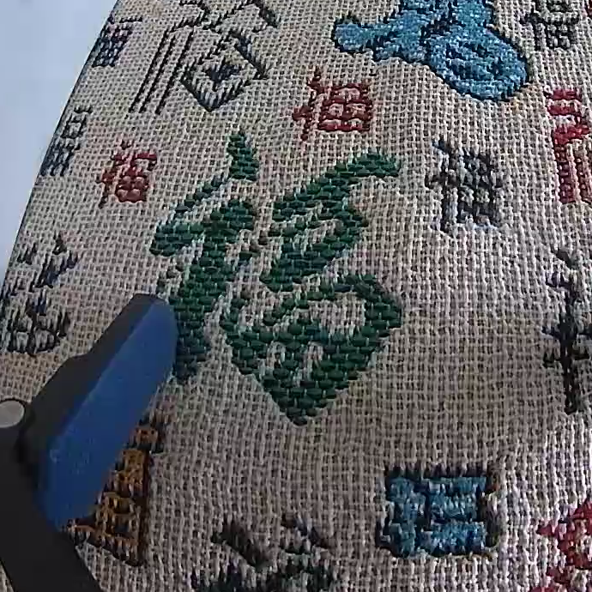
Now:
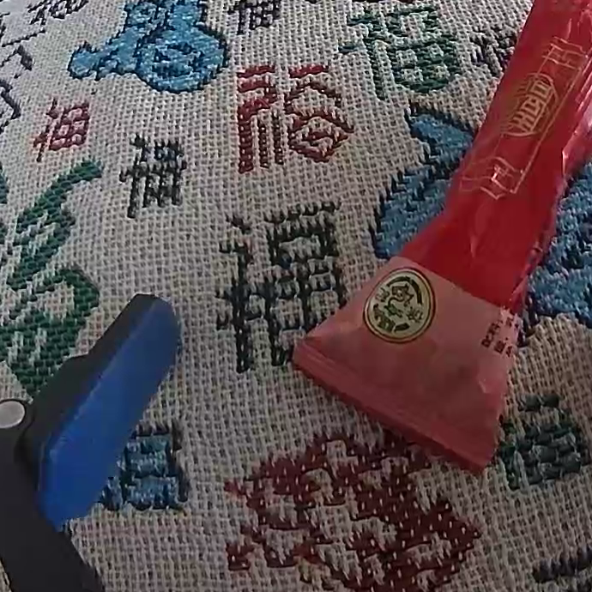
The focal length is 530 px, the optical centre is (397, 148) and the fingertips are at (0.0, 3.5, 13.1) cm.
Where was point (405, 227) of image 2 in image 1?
out of view
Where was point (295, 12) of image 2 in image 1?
[591, 41]
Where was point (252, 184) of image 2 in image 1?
[576, 217]
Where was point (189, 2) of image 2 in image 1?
out of view
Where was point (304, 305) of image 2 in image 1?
out of view
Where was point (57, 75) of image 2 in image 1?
[317, 43]
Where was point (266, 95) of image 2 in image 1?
[578, 124]
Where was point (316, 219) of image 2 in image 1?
out of view
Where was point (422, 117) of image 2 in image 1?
out of view
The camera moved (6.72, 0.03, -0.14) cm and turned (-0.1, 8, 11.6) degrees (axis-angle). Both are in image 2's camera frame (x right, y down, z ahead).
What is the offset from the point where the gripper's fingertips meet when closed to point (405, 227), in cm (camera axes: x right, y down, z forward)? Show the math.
Match in image 1: out of view, so can't triangulate
Depth ≈ 12.6 cm
Right of the camera = (x - centre x) × depth / focal length = (405 - 397) × 12.6 / 530 = 0.2 cm
Down from the camera = (y - centre y) × depth / focal length = (227 - 148) × 12.6 / 530 = 1.9 cm
From the fingertips = (right, down, depth) - fingertips = (0.2, 1.9, 12.6) - (0.0, 3.5, 13.1) = (0.2, -1.6, -0.5) cm
Would the fingertips close on that exact spot? maybe
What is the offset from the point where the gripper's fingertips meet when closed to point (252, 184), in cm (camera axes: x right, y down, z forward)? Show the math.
Match in image 1: (576, 217)
Lens distortion: small
Without the rotation = (576, 217) rotated by (0.1, -8, -11.6) degrees = (507, 185)
Shift in x = 507 - 252 = 255 px
Pixels from centre = 507 - 397 = 110 px
Depth = (focal length × move right - pixels from centre × move ahead) / shift = (530 × 6.72 - 110 × (-0.14)) / 255 = (3561.6 - (-15.4)) / 255 = 3577 / 255 = 14.0 cm
Right of the camera = (x - centre x) × depth / focal length = (252 - 397) × 14.0 / 530 = -3.8 cm
Down from the camera = (y - centre y) × depth / focal length = (184 - 148) × 14.0 / 530 = 1.0 cm
From the fingertips = (right, down, depth) - fingertips = (-3.8, 1.0, 14.0) - (0.0, 3.5, 13.1) = (-3.8, -2.5, 0.9) cm
Would the fingertips close on that exact spot? no
